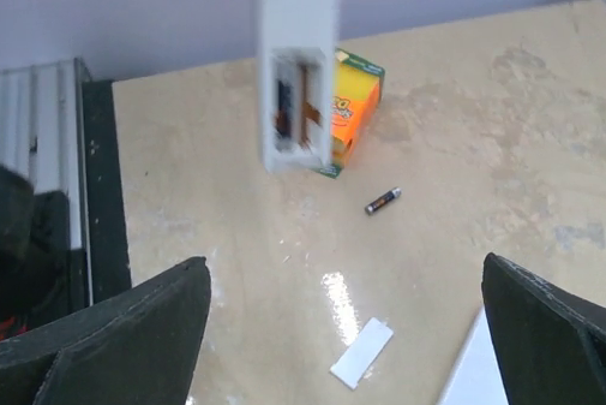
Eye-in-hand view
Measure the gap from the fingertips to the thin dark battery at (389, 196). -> approximately 13.4 in
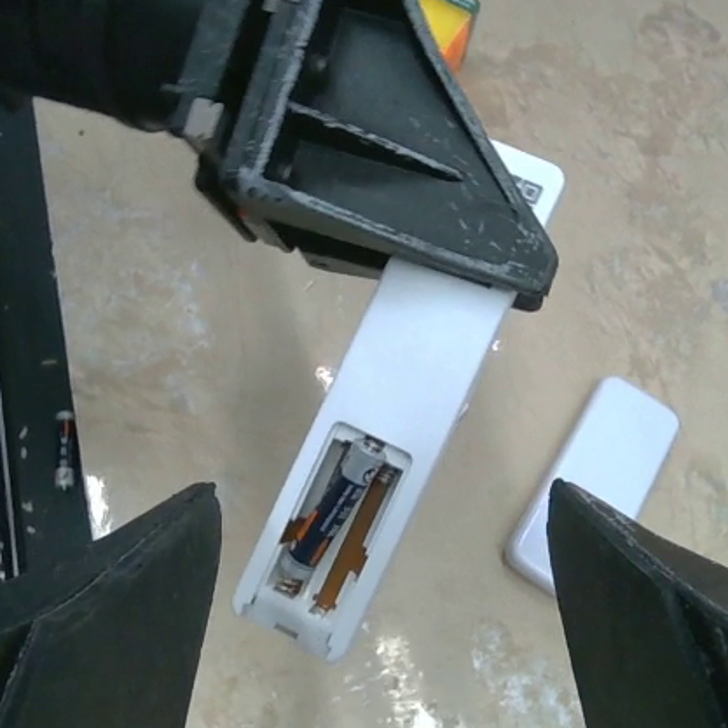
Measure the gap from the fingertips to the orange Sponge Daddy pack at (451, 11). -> approximately 16.9 in
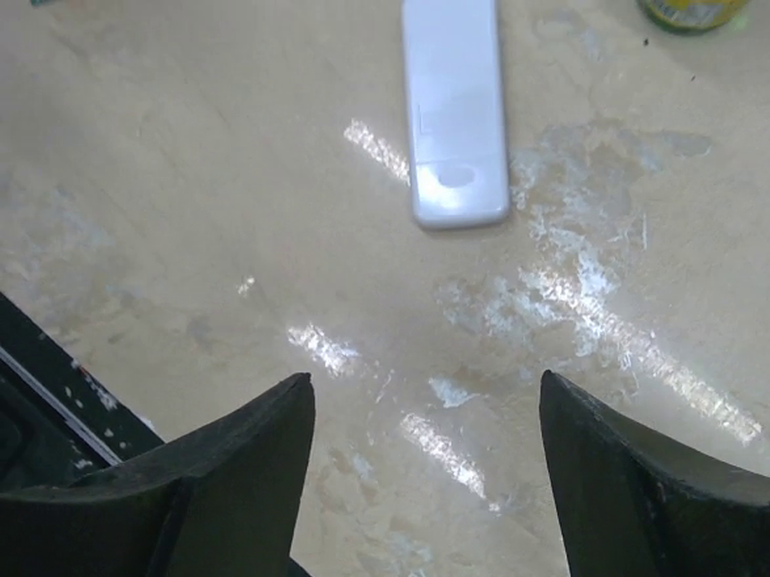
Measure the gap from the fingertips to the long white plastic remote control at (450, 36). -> approximately 8.7 in
